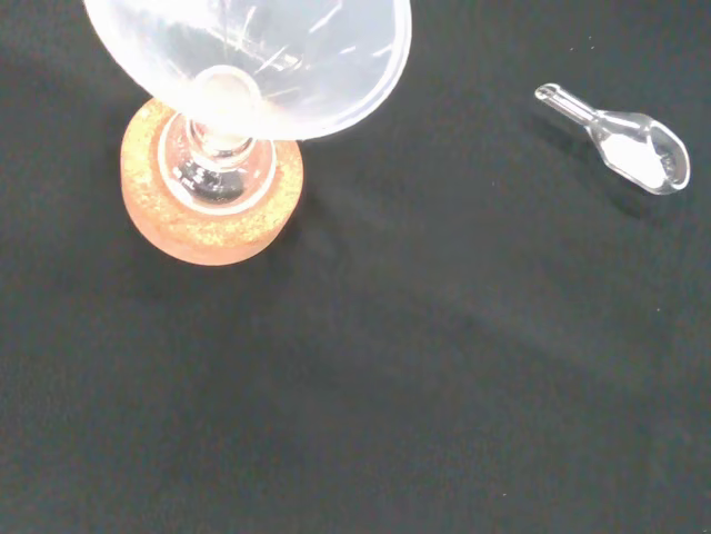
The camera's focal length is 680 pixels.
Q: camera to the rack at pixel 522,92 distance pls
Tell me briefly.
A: The camera can't see the rack from here.
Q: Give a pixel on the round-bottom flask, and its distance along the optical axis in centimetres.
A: 218,170, 28.0 cm
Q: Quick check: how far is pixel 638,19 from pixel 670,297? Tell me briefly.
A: Going straight from pixel 638,19 to pixel 670,297 covers 18.7 cm.
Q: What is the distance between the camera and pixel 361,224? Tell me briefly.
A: The camera depth at pixel 361,224 is 34.5 cm.
